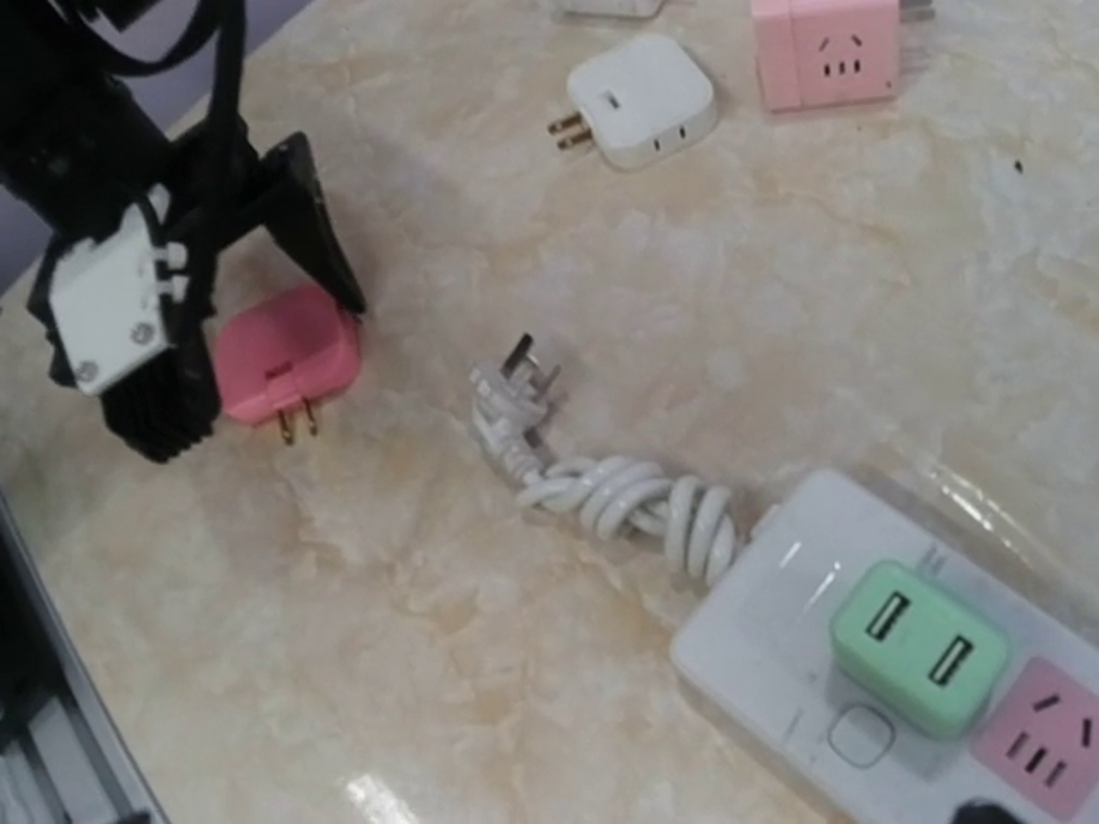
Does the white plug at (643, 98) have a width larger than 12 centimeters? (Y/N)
N.
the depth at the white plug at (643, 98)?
Roughly 380 millimeters.
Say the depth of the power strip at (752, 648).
Roughly 245 millimeters.
